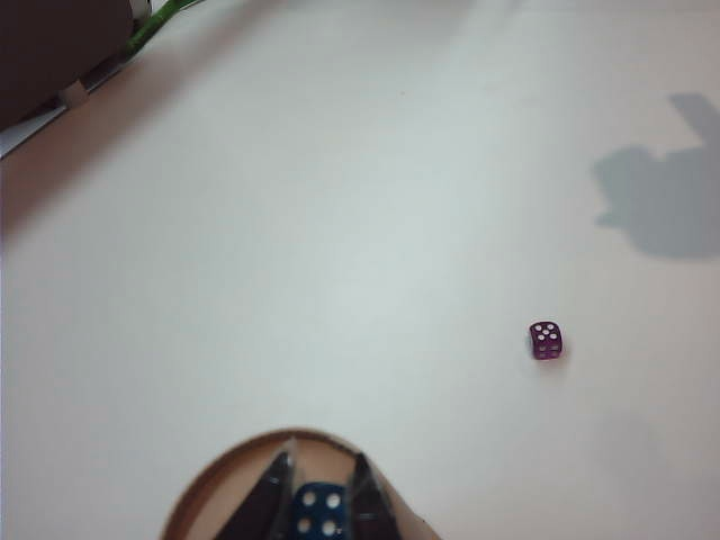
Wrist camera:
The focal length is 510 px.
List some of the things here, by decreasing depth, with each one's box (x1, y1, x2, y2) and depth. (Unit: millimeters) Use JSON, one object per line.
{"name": "green cable", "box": [123, 0, 197, 61], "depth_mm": 571}
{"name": "purple die", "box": [530, 322, 562, 360], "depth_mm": 216}
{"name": "round wooden bowl", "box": [162, 429, 440, 540], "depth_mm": 114}

